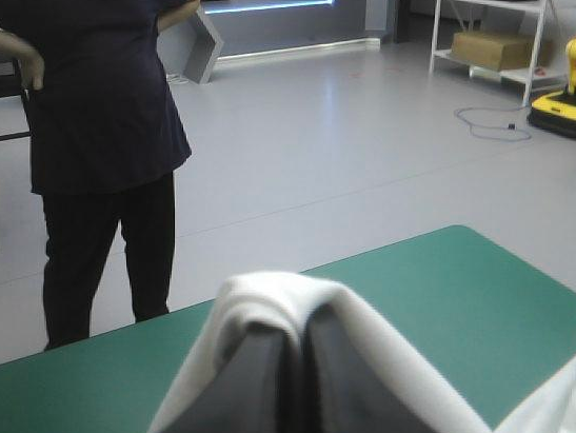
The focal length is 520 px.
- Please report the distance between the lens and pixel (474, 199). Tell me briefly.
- That's 2.90 m.
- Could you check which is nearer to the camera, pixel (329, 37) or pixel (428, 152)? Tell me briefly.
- Pixel (428, 152).
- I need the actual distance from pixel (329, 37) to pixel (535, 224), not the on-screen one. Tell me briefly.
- They're about 4.18 m apart.
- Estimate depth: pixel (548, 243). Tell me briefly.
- The depth is 2.52 m.
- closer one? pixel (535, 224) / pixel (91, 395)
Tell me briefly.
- Closer: pixel (91, 395)
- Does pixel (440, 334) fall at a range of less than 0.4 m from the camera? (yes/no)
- No
